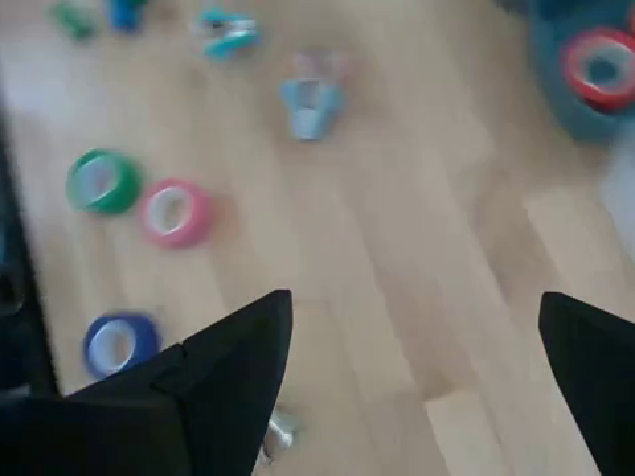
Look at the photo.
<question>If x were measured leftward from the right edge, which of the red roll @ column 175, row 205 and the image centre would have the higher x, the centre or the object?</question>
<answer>the object</answer>
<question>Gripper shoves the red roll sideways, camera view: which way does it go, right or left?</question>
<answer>left</answer>
